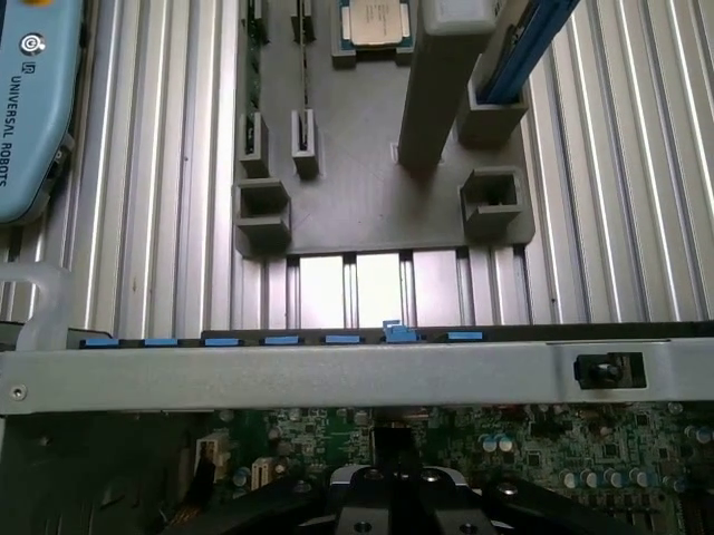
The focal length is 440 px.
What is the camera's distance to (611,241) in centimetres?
31.0

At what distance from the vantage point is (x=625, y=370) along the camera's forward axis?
123mm

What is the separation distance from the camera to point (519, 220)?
0.309 meters

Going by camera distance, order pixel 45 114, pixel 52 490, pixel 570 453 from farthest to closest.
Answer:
pixel 45 114 > pixel 570 453 > pixel 52 490

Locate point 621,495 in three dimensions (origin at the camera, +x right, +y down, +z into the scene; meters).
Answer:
(0.154, 0.130, 0.252)

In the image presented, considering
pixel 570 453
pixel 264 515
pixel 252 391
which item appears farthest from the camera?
pixel 570 453

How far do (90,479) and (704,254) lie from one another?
386mm

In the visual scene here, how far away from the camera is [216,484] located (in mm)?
259

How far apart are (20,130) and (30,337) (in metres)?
0.215

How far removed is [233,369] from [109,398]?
0.035m

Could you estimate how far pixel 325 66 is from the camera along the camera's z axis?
1.090 ft

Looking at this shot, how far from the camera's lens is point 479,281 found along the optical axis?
304 mm

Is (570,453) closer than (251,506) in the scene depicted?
No

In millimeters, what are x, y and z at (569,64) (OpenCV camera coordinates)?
(168, -164, 342)

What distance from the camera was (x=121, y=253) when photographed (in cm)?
31.2

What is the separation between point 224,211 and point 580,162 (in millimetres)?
265

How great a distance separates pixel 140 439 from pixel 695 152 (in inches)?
16.18

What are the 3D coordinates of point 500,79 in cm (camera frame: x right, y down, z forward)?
(8.7, -11.6, 26.3)

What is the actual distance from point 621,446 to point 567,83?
26.4cm

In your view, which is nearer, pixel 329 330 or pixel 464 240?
pixel 329 330

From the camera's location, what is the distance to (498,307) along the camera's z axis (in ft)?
0.985

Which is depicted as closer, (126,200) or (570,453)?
(570,453)

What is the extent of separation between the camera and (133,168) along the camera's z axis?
12.88 inches
